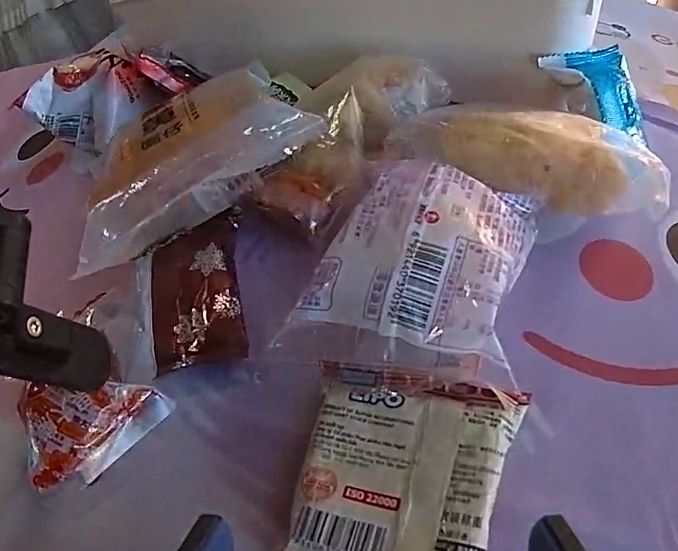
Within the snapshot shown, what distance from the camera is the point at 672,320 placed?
0.17 meters

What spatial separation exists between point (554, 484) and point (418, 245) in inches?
3.41

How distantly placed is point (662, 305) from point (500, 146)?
91 millimetres

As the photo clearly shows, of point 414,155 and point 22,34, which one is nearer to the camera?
point 414,155

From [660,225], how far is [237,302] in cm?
18.9

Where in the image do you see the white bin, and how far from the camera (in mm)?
(363, 2), 240 mm

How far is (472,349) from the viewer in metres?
0.14

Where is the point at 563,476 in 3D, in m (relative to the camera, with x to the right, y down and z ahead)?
(0.071, 0.061, 0.140)

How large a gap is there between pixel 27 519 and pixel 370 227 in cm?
17.4

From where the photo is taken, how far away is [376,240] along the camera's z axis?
161 millimetres

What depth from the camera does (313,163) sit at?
8.86 inches

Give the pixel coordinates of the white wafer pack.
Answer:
(404, 498)

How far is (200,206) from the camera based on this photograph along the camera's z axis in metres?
0.19

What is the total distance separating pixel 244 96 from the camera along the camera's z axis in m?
0.19

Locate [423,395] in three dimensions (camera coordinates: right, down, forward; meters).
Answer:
(0.026, 0.036, 0.150)

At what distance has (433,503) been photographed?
0.420 feet

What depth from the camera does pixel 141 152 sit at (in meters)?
0.20

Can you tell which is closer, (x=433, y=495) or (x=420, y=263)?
(x=433, y=495)

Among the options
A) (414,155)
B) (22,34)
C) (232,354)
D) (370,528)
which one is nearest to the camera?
(370,528)
